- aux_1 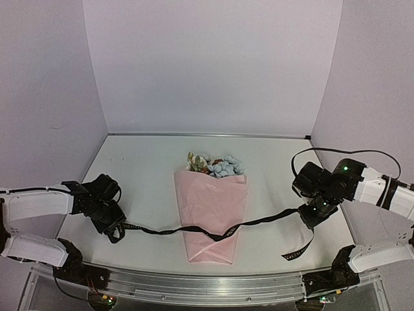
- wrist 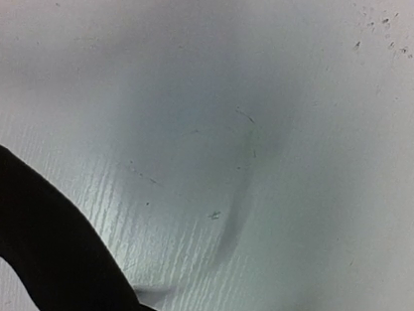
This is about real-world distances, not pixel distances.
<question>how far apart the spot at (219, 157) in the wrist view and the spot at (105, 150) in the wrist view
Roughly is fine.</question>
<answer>Around 7 cm</answer>
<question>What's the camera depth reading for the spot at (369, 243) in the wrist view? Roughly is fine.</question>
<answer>Around 23 cm</answer>
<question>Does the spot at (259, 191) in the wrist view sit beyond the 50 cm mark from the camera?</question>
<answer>No</answer>
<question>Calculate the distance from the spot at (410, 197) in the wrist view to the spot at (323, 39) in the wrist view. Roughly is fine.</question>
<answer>Around 14 cm</answer>
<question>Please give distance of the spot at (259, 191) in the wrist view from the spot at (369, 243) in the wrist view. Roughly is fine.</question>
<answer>Around 10 cm</answer>
